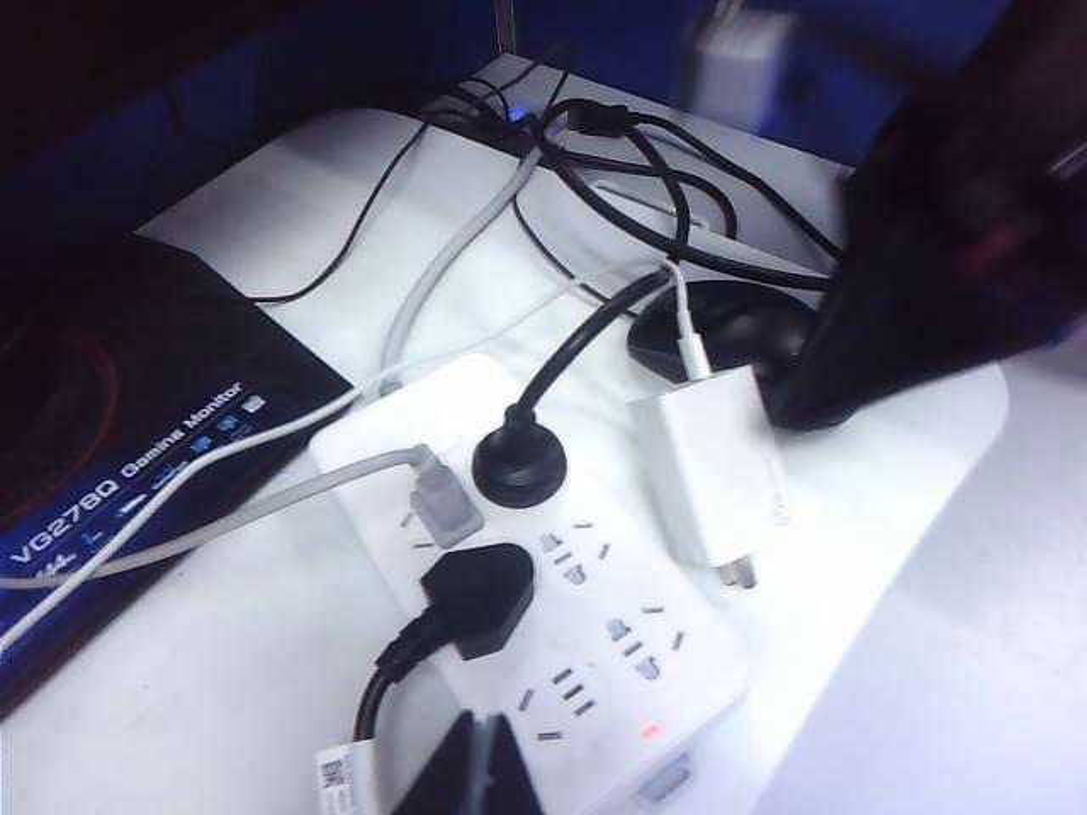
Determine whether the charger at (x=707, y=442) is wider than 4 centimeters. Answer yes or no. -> Yes
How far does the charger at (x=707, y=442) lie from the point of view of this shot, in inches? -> The depth is 11.6 inches.
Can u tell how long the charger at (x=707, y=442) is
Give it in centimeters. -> around 8.5 centimeters
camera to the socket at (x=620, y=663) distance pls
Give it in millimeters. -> I'd estimate 264 millimeters.
